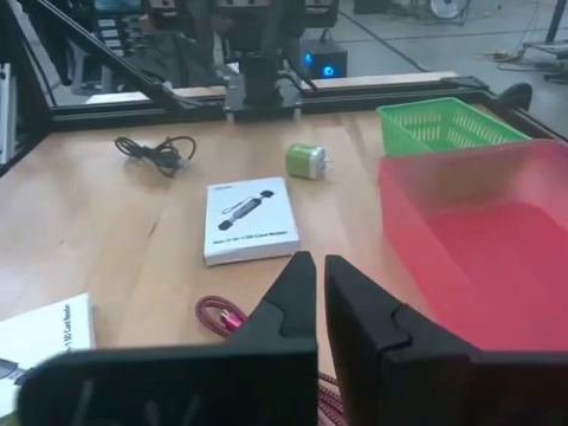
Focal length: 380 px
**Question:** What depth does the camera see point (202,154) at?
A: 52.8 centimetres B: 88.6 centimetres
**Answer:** A: 52.8 centimetres

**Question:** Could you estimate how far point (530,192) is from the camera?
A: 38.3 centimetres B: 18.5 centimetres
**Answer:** A: 38.3 centimetres

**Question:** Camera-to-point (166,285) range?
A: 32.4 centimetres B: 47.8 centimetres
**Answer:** A: 32.4 centimetres

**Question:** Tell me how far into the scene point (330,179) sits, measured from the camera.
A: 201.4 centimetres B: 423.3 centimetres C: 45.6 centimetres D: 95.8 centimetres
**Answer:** C: 45.6 centimetres

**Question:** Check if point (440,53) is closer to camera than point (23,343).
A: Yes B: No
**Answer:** B: No

